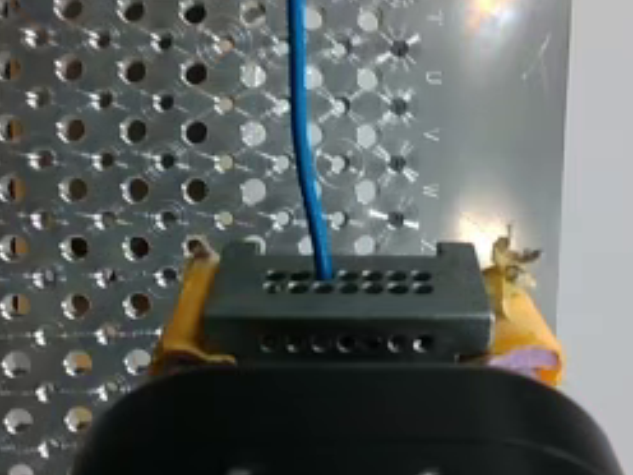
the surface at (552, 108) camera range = 271mm
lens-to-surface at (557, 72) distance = 270mm
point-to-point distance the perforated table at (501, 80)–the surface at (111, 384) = 174mm
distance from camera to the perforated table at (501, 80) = 269mm
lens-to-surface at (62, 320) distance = 264mm
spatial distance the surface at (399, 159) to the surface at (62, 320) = 128mm
